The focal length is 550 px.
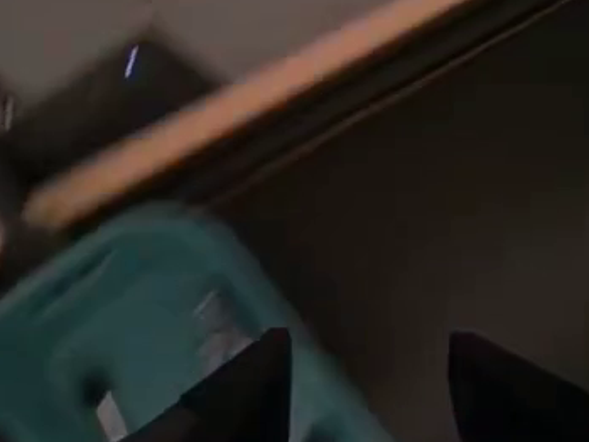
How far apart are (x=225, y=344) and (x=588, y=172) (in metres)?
0.196

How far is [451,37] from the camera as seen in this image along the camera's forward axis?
26.4 cm

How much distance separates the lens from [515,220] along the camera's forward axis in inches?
10.31

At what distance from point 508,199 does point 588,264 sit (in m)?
0.050

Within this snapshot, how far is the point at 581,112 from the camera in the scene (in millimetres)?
274

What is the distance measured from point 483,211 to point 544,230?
0.032 meters

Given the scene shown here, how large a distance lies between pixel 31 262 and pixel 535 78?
249 millimetres

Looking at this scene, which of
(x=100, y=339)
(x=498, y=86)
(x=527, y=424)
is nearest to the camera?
(x=527, y=424)

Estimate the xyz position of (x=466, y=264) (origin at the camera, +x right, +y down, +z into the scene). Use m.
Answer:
(0.082, 0.021, 0.256)

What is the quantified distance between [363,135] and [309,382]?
0.388 ft

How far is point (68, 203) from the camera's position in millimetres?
233

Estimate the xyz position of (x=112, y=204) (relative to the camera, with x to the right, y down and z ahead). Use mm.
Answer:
(-76, -6, 234)

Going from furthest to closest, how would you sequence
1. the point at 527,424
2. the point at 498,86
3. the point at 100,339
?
the point at 498,86, the point at 100,339, the point at 527,424

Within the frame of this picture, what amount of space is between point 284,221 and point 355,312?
0.053 meters

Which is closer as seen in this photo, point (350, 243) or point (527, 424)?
point (527, 424)

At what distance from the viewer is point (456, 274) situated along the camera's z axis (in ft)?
0.838

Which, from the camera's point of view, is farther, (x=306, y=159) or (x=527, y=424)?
(x=306, y=159)

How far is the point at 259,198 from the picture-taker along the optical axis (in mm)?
257

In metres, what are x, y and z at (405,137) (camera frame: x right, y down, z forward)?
(0.054, -0.040, 0.266)

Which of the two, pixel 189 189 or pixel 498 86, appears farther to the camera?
pixel 498 86

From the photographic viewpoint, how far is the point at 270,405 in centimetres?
8.0

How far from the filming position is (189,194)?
244 millimetres

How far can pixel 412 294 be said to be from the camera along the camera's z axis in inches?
9.94
